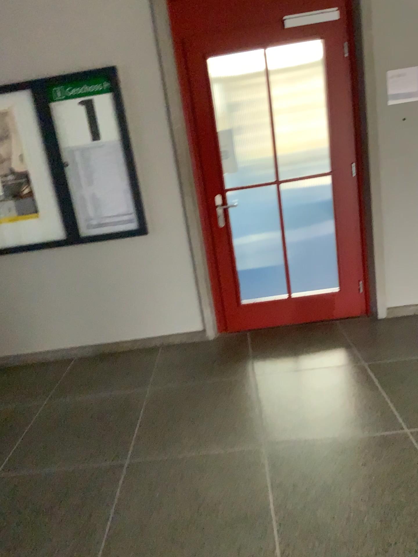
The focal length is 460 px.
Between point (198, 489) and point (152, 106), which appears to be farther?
point (152, 106)

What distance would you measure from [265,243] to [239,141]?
0.75 m

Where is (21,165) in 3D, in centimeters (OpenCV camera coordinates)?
(-131, -75, 325)

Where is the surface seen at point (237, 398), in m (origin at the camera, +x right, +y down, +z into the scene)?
(0.17, 0.73, 2.69)

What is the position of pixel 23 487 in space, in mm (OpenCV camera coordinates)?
(-872, 1020, 2195)

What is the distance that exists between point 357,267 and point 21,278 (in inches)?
99.0

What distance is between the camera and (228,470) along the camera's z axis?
2105 millimetres

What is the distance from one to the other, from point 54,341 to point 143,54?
219cm

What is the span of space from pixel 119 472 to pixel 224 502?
21.9 inches

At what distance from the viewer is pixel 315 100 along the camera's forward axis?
124 inches

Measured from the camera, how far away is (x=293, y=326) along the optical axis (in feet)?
11.6

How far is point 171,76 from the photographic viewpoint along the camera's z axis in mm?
3088

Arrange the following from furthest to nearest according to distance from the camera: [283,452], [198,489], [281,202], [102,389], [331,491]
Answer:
[281,202] > [102,389] > [283,452] > [198,489] > [331,491]

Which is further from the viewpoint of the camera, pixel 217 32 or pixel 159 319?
pixel 159 319

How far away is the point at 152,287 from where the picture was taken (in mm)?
3473

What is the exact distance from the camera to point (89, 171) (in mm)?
3258

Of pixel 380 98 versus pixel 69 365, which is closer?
pixel 380 98

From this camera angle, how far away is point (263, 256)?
3.43m

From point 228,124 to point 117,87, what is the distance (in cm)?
78

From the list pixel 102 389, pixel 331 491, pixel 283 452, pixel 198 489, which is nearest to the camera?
pixel 331 491

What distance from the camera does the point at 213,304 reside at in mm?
3529

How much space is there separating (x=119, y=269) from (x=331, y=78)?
1.99m

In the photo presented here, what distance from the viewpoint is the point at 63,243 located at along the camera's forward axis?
3.42m
